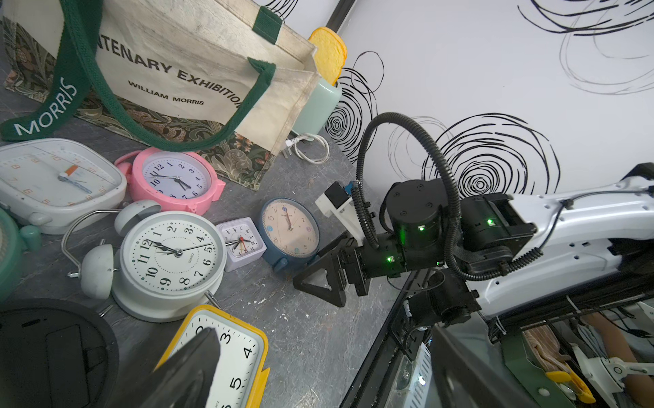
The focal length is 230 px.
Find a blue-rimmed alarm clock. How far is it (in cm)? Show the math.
Location: (287, 224)
Endpoints: (282, 197), (294, 264)
Apparent span = √((294 − 282)² + (264 − 197)²) = 68 px
True span ≈ 12.3 cm
Distance = focal length × true span ÷ apparent span = 230 × 12.3 ÷ 68 = 41.6 cm
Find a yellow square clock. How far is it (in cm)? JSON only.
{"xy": [242, 376], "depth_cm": 24.7}
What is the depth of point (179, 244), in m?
0.271
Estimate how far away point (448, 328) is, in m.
0.573
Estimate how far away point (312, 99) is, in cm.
58.0
